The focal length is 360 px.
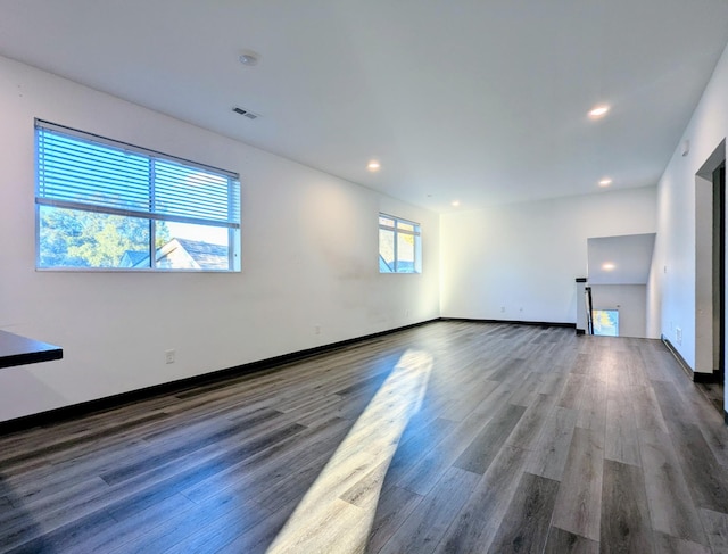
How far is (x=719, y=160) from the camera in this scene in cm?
316

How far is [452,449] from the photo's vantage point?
7.30ft

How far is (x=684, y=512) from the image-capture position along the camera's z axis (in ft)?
5.27

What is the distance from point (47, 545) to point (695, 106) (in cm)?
561

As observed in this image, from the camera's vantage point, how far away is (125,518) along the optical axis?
1.62 metres

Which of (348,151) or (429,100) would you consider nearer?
(429,100)

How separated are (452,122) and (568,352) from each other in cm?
364

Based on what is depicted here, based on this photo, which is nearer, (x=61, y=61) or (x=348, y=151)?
(x=61, y=61)

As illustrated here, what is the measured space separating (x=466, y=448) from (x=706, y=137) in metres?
3.44

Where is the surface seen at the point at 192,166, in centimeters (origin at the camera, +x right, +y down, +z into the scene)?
(-183, -118, 380)

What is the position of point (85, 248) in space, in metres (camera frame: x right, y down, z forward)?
(-2.37, -0.24, 3.04)

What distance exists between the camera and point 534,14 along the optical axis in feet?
7.28

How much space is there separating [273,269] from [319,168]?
1.73m

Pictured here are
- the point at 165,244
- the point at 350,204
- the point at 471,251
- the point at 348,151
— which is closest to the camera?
the point at 165,244

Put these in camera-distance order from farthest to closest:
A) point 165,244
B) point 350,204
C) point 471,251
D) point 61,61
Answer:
point 471,251
point 350,204
point 165,244
point 61,61

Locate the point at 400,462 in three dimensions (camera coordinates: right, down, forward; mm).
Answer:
(217, 1087, 2086)

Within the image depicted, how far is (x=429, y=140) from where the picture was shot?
425 cm

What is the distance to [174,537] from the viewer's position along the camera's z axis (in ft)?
4.88

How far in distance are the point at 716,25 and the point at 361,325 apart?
16.9 feet

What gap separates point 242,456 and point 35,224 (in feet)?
7.97

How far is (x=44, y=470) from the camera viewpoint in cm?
205

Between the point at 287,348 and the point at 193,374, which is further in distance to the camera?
the point at 287,348

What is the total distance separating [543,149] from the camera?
4555 millimetres
